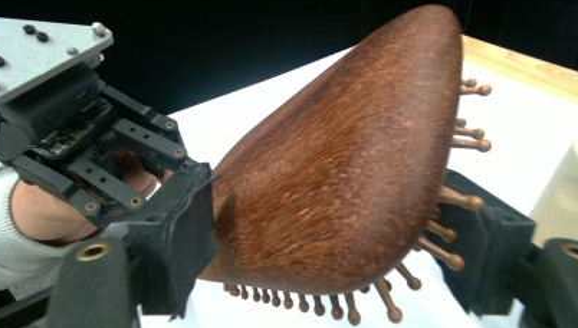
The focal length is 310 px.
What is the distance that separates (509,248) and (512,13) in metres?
1.506

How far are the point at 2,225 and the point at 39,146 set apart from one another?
0.093 meters

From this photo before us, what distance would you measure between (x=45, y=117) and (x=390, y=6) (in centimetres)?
134.0

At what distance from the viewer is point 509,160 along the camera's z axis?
0.976 ft

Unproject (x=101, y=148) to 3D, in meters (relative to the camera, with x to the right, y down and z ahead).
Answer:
(-0.117, -0.009, 0.192)

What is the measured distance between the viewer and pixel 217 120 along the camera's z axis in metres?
0.428

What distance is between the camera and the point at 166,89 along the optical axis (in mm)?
965

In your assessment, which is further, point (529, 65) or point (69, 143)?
point (529, 65)

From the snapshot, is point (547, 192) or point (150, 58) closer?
point (547, 192)

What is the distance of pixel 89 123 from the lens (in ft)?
0.606

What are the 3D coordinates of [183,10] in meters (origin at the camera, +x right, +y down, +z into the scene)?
(-0.294, -0.426, 0.860)

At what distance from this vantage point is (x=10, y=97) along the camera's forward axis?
0.139 m

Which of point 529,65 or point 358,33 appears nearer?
point 529,65

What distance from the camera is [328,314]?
224mm

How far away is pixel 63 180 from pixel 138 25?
0.811 m

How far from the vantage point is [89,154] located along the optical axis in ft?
0.606

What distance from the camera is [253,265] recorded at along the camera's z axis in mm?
99

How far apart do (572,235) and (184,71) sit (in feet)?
3.213

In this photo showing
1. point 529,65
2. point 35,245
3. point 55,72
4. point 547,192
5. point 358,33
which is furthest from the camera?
point 358,33

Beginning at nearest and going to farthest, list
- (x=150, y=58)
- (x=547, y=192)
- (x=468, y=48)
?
(x=547, y=192), (x=468, y=48), (x=150, y=58)

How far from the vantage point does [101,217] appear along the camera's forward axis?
165 millimetres

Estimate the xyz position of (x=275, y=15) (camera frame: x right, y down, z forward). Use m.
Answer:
(-0.044, -0.482, 1.007)

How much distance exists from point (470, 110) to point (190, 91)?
856 mm
